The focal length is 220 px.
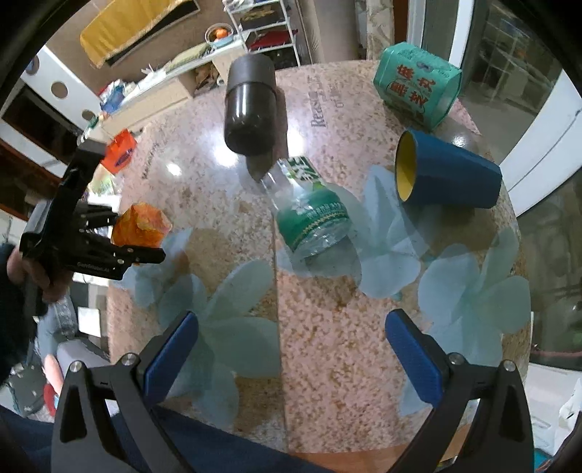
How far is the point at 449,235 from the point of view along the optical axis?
20.3 centimetres

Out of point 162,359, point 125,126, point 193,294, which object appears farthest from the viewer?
point 125,126

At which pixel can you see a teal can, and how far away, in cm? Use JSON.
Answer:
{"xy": [418, 84], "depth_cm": 17.4}

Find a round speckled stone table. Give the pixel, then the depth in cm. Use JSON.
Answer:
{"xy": [309, 328], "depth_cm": 21.4}

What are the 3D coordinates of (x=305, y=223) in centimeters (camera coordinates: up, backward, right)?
(1.9, -17.5, 1.0)

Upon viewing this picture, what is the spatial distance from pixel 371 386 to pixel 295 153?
284 millimetres

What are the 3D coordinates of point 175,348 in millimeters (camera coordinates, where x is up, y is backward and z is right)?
(-44, -81, -52)

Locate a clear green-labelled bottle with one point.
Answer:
(309,215)

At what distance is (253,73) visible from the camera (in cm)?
23.6

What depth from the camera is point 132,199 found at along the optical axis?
0.33 meters

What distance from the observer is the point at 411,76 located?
174mm

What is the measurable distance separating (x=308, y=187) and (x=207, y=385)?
25.1cm

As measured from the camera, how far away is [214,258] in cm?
25.6

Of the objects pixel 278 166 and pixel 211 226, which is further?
pixel 211 226

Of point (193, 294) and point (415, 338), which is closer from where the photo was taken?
point (415, 338)

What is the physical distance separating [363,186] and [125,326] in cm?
40.0

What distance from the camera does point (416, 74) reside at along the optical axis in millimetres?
168

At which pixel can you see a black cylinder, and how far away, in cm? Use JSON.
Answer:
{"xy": [251, 106], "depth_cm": 22.6}

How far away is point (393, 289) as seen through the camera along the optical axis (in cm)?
20.5

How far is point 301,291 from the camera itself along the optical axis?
225mm

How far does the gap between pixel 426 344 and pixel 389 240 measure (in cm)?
15.8
